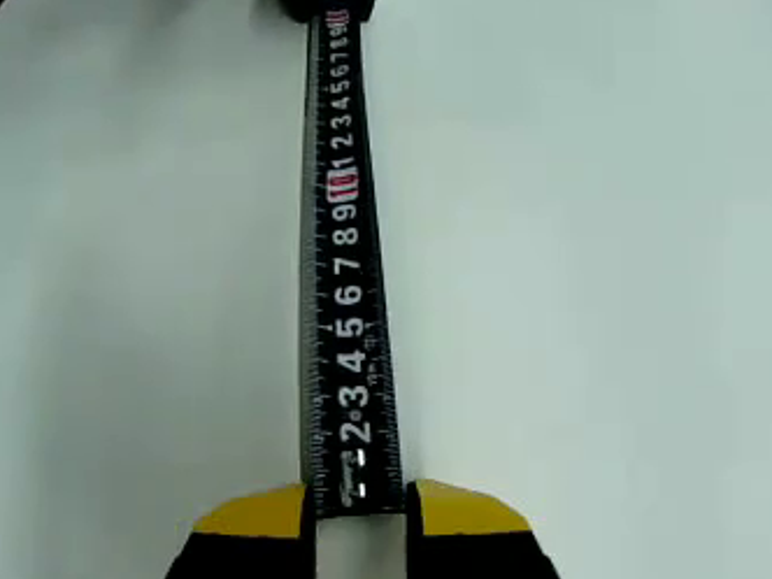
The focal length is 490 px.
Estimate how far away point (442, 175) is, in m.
0.181
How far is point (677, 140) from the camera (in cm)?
19.8
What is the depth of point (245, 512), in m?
0.087
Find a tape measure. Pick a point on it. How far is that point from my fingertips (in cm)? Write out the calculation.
Where the fingertips would meet: at (385, 478), depth ≈ 12.5 cm
Tape measure: at (352, 445), depth ≈ 11.8 cm
Ahead = object depth - fingertip depth = 11.8 - 12.5 = -0.7 cm
Right of the fingertips ≈ -0.9 cm
Down from the fingertips ≈ -1.3 cm
Total distance = sqrt(ahead^2 + right^2 + down^2) = sqrt((-0.7)^2 + (-0.9)^2 + (-1.3)^2) = 1.7 cm
